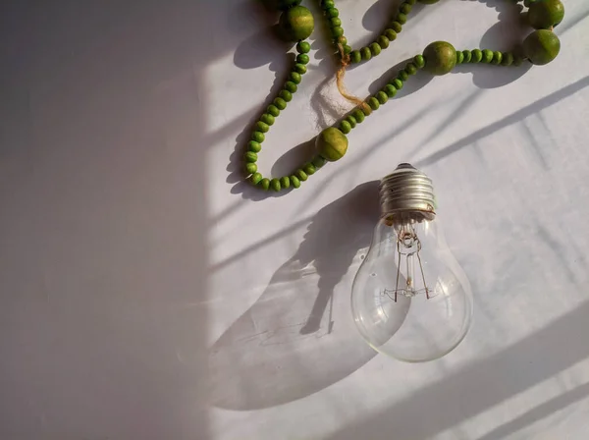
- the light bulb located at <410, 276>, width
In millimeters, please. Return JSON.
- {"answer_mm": 54}
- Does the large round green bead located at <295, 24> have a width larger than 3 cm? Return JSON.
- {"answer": false}
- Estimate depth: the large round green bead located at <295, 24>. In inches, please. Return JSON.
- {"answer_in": 16.1}
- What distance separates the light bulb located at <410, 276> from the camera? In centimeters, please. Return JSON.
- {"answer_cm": 39.1}
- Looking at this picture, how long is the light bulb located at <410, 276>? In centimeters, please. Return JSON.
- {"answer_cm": 9.7}
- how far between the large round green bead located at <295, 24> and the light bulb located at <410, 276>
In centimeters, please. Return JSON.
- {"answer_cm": 14.3}
